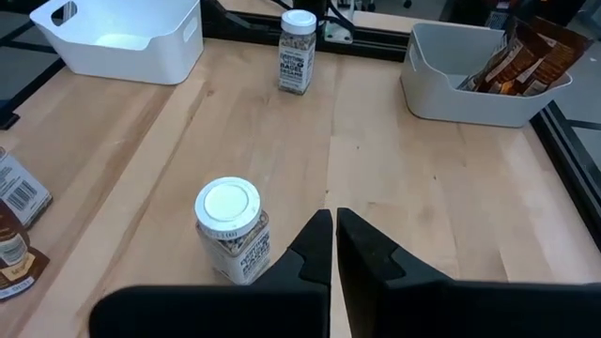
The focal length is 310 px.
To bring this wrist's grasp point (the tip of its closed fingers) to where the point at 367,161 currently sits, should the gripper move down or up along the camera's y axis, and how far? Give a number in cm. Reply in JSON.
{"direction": "up", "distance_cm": 2.8}

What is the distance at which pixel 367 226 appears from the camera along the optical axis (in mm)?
90

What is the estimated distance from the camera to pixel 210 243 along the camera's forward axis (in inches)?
8.82

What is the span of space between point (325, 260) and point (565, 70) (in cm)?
48.5

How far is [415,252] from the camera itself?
0.310m

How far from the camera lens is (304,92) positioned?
0.459m

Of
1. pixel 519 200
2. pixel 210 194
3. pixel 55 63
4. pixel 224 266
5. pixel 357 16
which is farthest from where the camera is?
pixel 357 16

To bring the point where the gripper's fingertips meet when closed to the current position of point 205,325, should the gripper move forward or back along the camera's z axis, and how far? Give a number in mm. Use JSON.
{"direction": "back", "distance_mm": 73}

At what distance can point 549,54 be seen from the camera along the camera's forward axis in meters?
0.391

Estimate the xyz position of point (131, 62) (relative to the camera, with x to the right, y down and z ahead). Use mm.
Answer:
(-239, -150, 422)

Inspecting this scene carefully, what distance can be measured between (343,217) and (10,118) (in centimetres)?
48.2

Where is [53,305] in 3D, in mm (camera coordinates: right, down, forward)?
(-211, 115, 255)

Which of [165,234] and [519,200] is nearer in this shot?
[165,234]

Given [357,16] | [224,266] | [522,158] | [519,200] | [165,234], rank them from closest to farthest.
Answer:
1. [224,266]
2. [165,234]
3. [519,200]
4. [522,158]
5. [357,16]

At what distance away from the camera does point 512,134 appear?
43.6cm

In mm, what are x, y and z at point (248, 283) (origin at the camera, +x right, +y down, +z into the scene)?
(-48, 100, 268)

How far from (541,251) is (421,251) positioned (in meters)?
0.133

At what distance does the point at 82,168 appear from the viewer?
346 mm

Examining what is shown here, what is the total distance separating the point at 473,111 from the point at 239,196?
36.9 centimetres

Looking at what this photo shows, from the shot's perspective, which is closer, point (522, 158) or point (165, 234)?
point (165, 234)

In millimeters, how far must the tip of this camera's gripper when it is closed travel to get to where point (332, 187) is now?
246

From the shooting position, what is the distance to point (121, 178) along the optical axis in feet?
1.118

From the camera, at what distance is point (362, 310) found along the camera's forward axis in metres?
0.070

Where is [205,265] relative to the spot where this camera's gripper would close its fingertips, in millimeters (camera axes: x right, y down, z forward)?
(-103, 72, 177)

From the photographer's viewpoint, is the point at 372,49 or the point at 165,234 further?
the point at 372,49

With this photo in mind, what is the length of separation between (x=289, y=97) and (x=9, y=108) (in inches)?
14.53

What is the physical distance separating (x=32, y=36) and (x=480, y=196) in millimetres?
2461
